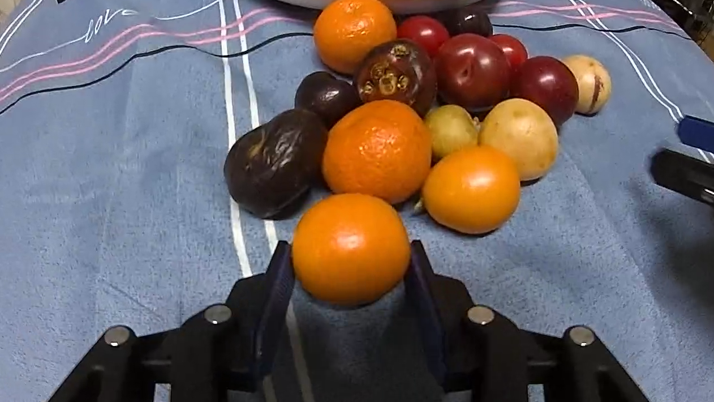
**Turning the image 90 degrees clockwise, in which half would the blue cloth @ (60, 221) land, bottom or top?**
Top.

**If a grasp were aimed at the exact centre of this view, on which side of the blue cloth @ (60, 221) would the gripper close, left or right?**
Right.

